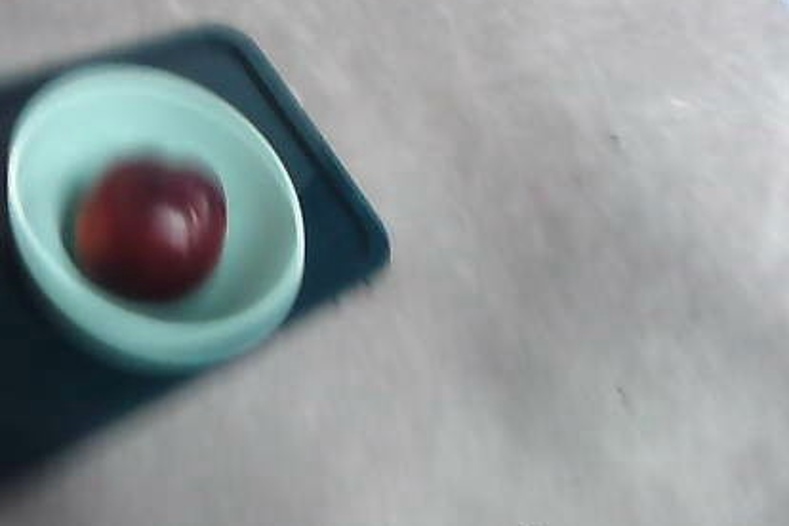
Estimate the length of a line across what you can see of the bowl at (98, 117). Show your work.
Real size ≈ 12.1 cm
Edges: (10, 218), (300, 218)
Size in pixels = 300 - 10 = 290 px
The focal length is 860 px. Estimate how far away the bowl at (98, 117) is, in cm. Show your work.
Depth = focal length × real size / size in pixels = 860 × 12.1 / 290 = 35.9 cm
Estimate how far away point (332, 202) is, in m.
0.46
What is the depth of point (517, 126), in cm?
55.8
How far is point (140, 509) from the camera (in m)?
0.35
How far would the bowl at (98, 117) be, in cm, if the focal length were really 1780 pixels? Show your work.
Depth = focal length × real size / size in pixels = 1780 × 12.1 / 290 = 74.3 cm
